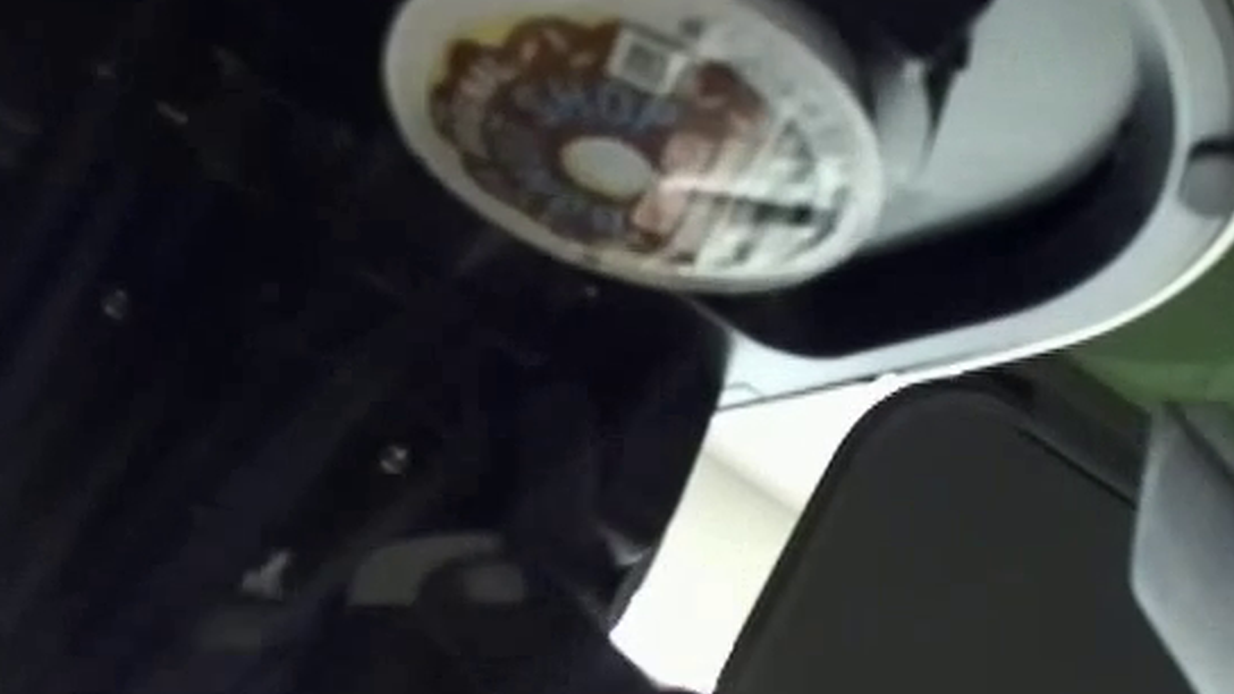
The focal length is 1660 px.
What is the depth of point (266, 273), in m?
0.204
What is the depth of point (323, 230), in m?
0.205
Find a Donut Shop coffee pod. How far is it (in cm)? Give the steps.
Position in the image: (627, 98)
Endpoints: (393, 21), (884, 184)
Size in the image = √((884 - 393)² + (184 - 21)²) = 517 px
Actual size ≈ 4.9 cm
Distance = focal length · actual size / size in the image = 1660 · 4.9 / 517 = 15.7 cm
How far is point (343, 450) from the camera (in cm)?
20.1
